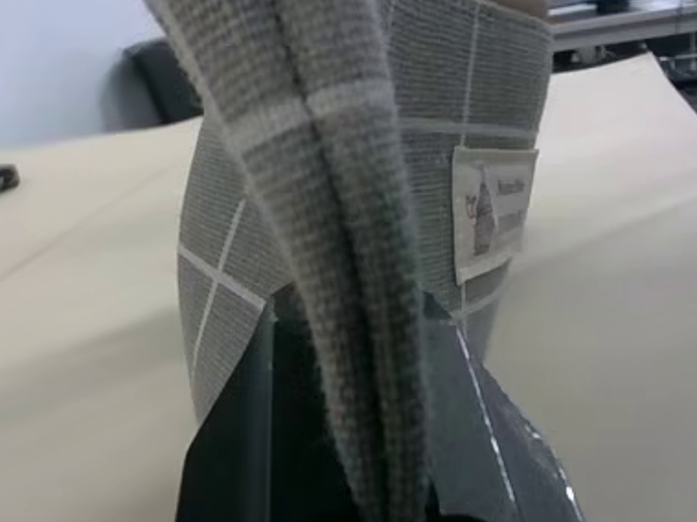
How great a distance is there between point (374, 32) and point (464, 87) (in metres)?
0.086

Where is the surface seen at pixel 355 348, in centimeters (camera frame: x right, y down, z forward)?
(0.1, 0.8, 6.4)

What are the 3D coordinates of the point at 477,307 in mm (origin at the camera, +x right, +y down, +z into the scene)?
(29, 11, 170)

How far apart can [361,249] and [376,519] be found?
0.90 inches

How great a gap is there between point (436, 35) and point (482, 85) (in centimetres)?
2.2

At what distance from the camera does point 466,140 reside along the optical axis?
153 mm

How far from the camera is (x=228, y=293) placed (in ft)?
0.412

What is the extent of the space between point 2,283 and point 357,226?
1.262 feet

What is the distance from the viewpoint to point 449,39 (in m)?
0.139

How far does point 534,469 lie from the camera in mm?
65

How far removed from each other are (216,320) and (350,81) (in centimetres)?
7.5

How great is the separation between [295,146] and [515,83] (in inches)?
4.47

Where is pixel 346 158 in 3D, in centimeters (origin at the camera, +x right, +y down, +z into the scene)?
(0.0, -0.9, 6.2)

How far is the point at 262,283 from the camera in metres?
0.118

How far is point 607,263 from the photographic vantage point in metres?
0.309

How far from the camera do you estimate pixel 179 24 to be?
64 mm

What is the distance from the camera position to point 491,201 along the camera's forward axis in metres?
0.169

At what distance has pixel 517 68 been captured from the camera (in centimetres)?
16.3
